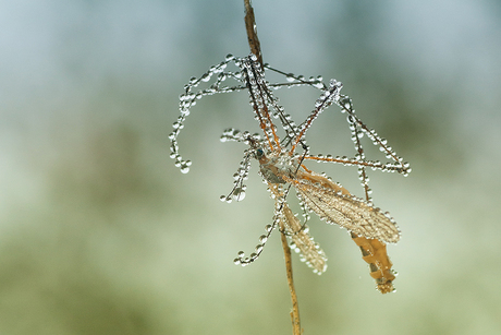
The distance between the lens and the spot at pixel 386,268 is 4 cm.
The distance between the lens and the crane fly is 3 cm.
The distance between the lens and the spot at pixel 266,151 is 3 cm.
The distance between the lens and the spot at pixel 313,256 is 4 cm.
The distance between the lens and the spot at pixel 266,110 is 3 cm.
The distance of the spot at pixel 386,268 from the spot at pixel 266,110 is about 2 cm.
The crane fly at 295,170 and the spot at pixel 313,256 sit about 1 cm from each other.
